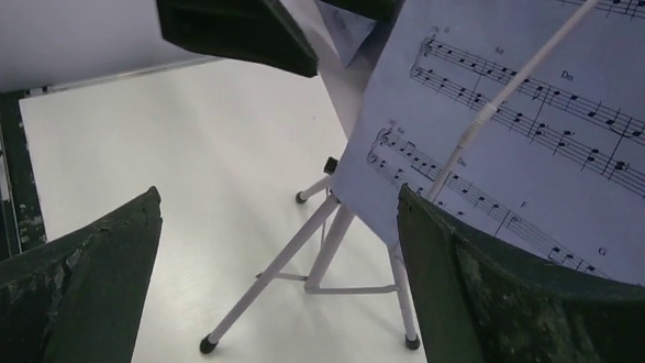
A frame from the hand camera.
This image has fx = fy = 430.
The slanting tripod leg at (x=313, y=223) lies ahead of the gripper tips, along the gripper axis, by 0.140 metres.
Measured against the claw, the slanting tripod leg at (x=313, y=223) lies right.
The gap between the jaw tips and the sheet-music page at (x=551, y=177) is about 0.105 metres.
